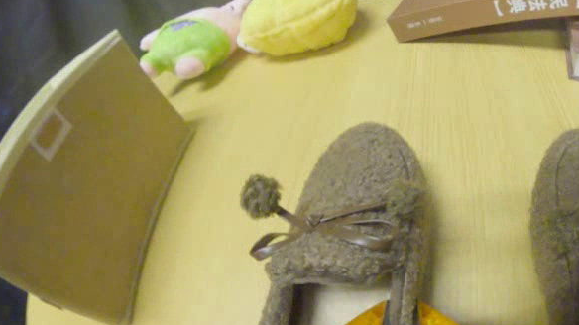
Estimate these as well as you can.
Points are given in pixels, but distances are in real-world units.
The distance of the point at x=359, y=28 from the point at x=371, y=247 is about 40.4 centimetres.
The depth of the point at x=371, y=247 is 13.9 centimetres.
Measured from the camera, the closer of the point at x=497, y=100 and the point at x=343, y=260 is the point at x=343, y=260.
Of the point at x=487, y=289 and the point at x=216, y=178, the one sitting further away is the point at x=216, y=178.
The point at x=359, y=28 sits 43.4 centimetres from the camera.
